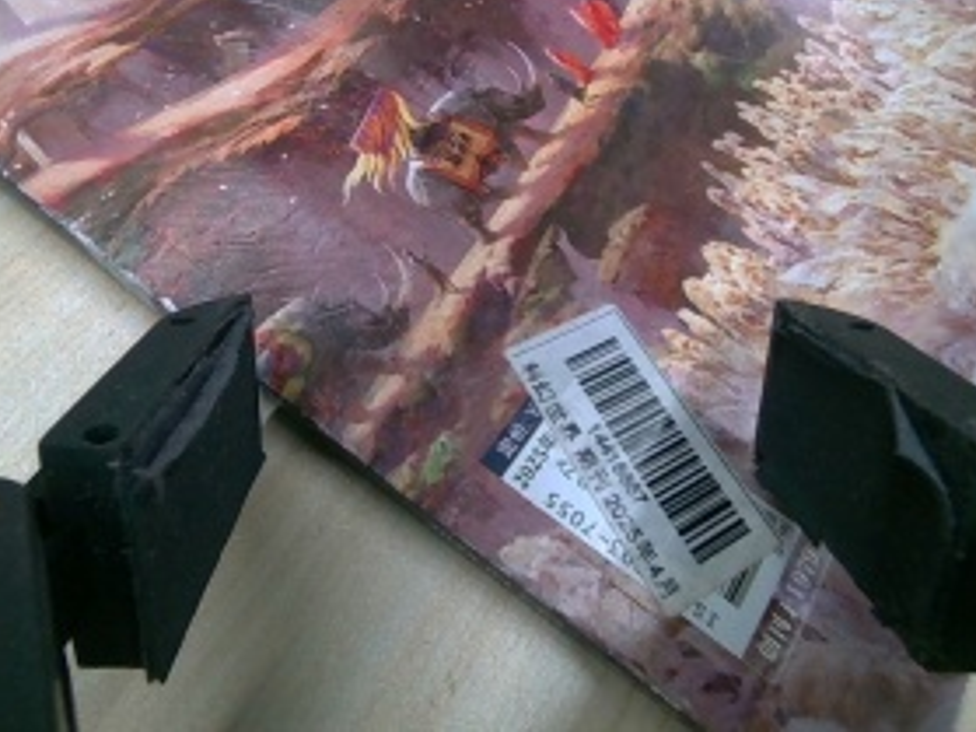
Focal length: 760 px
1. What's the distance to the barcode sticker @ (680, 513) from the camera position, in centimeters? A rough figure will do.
That's 12 centimeters.
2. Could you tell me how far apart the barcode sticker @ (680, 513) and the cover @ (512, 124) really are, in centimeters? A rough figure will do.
Just about 8 centimeters.
